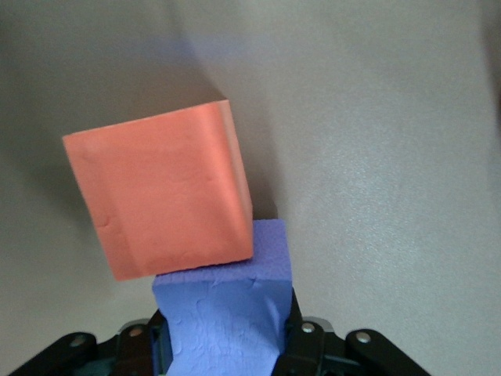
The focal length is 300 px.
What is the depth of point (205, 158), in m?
0.108
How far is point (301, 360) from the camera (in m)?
0.090
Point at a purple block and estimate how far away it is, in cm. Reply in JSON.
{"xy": [223, 314], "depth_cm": 11.4}
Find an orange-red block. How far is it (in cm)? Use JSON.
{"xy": [160, 192], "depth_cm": 11.2}
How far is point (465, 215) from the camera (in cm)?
17.2
